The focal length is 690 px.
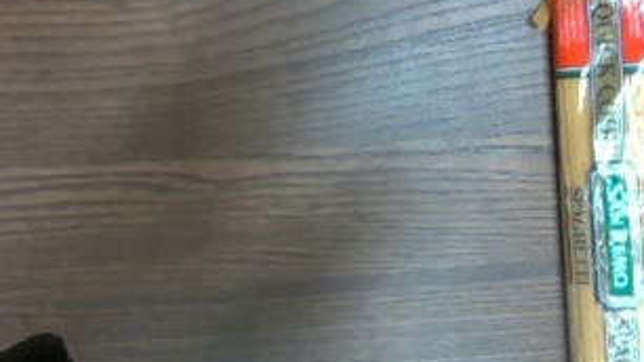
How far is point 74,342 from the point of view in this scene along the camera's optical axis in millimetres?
401

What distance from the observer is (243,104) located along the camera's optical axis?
38.4 centimetres

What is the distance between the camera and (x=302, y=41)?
37.9cm

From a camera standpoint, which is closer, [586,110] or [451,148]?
[586,110]

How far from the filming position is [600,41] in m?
0.349

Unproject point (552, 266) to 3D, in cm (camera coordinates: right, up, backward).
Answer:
(13.4, -5.0, -38.7)

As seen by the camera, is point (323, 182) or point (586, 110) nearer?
point (586, 110)

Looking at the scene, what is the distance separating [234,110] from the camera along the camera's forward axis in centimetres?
38.4

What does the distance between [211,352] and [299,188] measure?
103mm

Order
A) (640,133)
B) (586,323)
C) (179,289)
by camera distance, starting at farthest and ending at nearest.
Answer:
(179,289), (586,323), (640,133)

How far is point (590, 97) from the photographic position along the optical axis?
0.352 metres

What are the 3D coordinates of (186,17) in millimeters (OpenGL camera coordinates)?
(-72, 89, -380)

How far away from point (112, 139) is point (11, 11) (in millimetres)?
85

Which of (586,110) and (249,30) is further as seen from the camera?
(249,30)

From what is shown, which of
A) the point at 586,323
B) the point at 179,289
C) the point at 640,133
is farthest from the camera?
the point at 179,289

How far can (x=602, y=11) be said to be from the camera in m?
0.347

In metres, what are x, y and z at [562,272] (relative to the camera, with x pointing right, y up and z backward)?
(0.141, -0.054, -0.389)

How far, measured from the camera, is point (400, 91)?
0.380m

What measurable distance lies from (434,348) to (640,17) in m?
0.217

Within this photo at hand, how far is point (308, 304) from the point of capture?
0.394 meters

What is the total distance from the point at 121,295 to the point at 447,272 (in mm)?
180

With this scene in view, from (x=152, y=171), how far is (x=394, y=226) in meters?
0.136
